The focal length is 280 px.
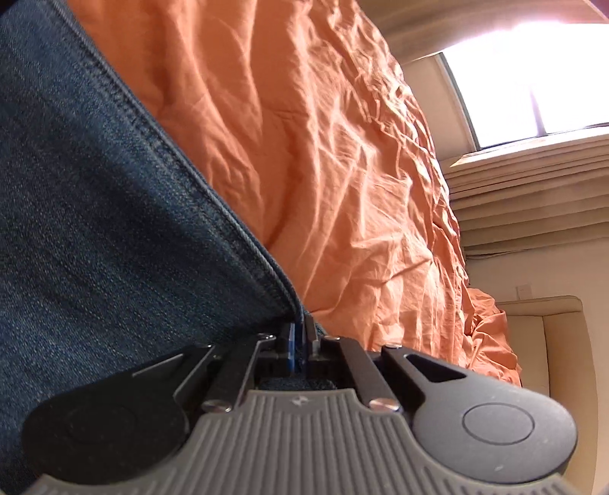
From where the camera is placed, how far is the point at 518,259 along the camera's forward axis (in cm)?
142.5

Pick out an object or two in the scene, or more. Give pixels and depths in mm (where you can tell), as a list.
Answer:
- orange sheet [324,152]: 204 mm
- bright window [533,68]
- jeans [113,228]

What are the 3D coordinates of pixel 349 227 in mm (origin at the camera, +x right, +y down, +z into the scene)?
(35, -23, 219)

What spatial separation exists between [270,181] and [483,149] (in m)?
1.66

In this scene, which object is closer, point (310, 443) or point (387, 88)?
point (310, 443)

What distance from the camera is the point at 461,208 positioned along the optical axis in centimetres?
139.5

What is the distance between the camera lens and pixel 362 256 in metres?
0.22

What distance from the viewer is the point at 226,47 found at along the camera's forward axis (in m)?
0.14

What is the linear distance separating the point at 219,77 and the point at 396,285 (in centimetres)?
26.3

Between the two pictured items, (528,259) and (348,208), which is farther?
(528,259)

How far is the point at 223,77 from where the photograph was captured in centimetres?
14.0

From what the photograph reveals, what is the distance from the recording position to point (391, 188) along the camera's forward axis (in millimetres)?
310

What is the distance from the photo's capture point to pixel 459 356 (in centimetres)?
50.2

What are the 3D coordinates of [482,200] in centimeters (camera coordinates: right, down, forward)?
(96.5, -30.7, 130.1)

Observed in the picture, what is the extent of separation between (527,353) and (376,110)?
1.19m

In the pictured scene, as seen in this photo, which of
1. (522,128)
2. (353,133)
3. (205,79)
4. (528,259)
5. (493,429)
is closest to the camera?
(493,429)

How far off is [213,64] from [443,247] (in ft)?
1.75

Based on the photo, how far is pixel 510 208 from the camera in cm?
125.7
